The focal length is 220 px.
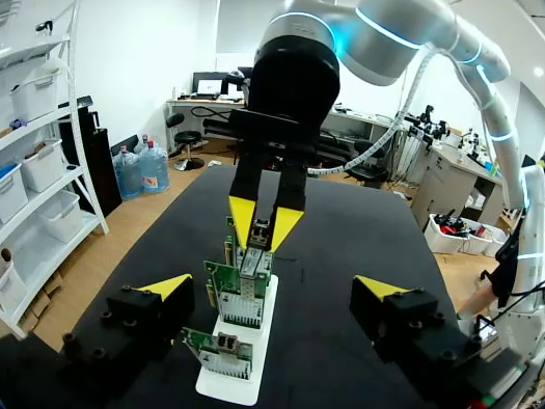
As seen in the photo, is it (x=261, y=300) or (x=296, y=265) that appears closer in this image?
(x=261, y=300)

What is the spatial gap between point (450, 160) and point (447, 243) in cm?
70.7

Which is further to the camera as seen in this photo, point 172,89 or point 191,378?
point 172,89

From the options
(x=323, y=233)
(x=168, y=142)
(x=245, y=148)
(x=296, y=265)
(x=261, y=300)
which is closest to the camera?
(x=245, y=148)

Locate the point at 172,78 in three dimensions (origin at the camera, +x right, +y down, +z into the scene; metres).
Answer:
(-1.306, -1.642, 2.295)

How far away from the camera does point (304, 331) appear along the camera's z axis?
29.0 cm

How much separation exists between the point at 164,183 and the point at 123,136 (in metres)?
0.743

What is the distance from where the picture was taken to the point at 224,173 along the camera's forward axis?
0.686m

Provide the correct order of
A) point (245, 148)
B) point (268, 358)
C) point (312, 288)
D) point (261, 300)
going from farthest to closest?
point (312, 288), point (268, 358), point (261, 300), point (245, 148)

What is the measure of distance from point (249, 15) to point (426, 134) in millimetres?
2746

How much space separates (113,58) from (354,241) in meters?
2.398

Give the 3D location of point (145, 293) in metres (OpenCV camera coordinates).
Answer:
(-0.050, 0.035, 0.070)

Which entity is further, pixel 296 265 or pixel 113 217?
pixel 113 217

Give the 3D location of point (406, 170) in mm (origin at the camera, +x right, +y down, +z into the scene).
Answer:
(1779, -437, 2487)

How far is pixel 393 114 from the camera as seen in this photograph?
2.429 m

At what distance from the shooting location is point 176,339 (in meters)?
0.251

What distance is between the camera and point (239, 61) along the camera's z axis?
2.638 m

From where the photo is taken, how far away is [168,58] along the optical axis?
2.064m

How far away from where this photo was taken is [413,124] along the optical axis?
2004 mm

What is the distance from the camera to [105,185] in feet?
4.727

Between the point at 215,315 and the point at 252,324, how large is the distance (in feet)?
0.261

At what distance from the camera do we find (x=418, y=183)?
2.537 m

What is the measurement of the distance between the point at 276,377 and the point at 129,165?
1.968 m
